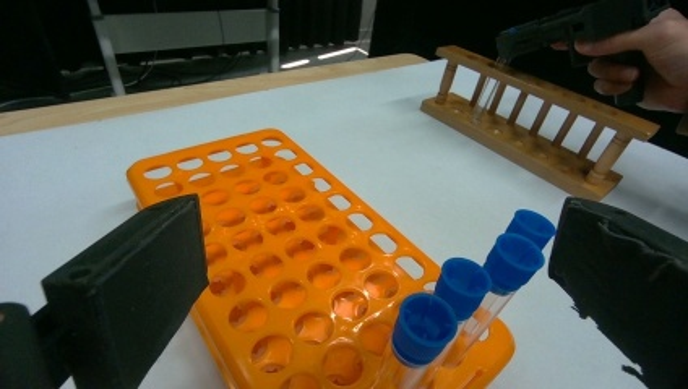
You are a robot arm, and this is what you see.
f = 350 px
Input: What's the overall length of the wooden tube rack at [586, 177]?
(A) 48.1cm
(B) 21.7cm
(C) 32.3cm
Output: B
